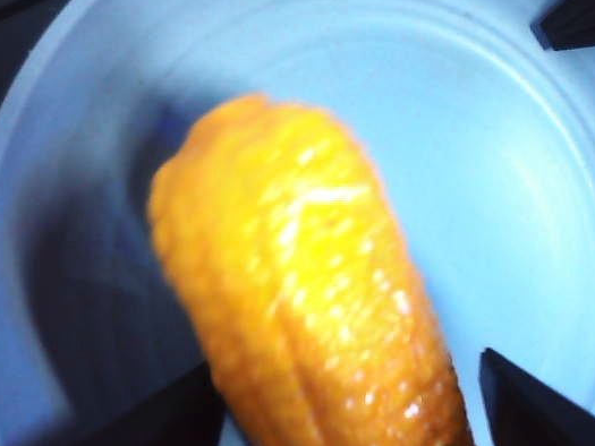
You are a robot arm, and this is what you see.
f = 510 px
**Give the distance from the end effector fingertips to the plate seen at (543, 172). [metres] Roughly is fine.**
0.11 m.

